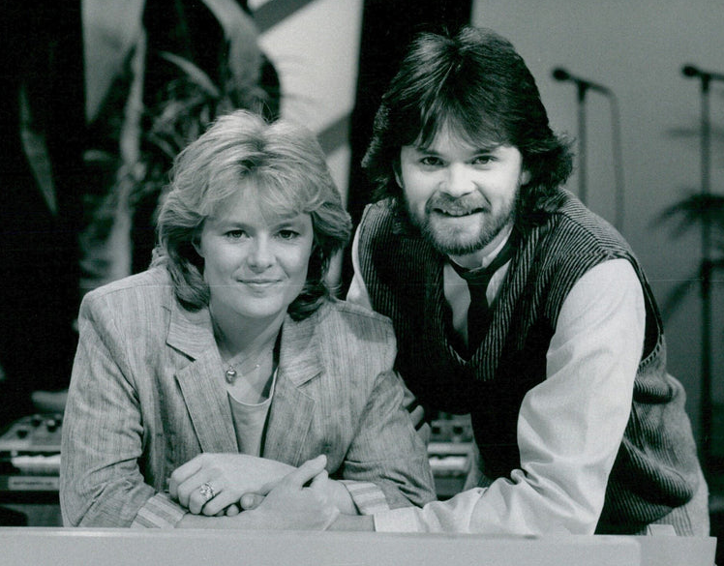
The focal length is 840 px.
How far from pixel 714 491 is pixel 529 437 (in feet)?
2.18

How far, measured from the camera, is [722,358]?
8.46 feet

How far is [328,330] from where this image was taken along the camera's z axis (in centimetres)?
249

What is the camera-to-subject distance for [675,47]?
2.52 m

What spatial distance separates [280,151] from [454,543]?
1222 mm

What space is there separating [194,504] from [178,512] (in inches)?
2.0

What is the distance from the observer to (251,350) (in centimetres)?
249

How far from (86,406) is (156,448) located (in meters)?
0.23

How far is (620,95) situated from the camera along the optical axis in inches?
98.8

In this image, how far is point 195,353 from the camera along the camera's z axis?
2389 millimetres

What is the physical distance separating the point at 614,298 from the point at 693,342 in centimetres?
42

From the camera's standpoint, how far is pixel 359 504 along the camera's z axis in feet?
7.89

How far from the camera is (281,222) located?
2.39 metres

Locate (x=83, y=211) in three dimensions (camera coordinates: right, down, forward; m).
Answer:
(-0.86, -0.22, 2.58)

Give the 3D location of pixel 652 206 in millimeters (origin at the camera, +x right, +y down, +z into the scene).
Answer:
(869, -228, 2519)

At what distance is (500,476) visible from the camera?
2523mm

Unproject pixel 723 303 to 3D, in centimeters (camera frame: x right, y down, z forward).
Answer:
(110, 6, 258)

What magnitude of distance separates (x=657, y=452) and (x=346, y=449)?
0.92m
